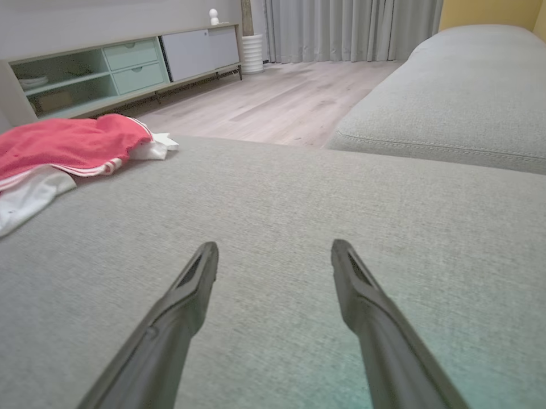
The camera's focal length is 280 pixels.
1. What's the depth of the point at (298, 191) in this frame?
About 0.24 m from the camera.
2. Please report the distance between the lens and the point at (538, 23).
Its depth is about 1.71 m.
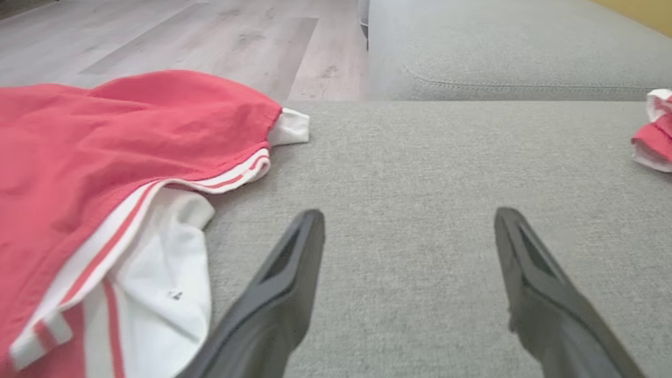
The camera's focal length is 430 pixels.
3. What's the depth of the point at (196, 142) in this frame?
About 0.26 m from the camera.
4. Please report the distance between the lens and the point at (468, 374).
Its depth is about 0.15 m.
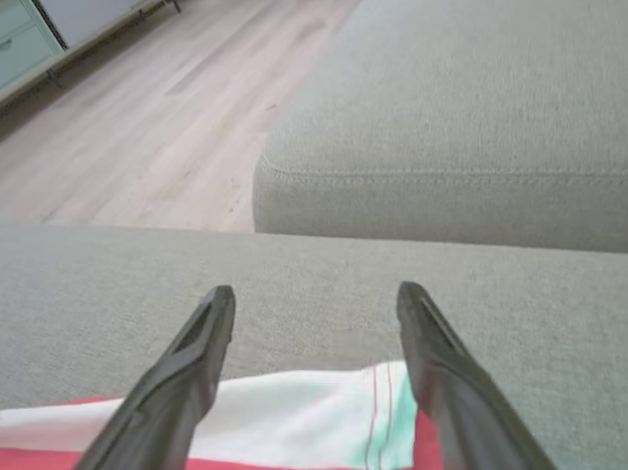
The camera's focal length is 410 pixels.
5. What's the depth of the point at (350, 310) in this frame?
About 0.20 m from the camera.
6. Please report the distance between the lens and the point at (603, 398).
Its depth is about 0.14 m.
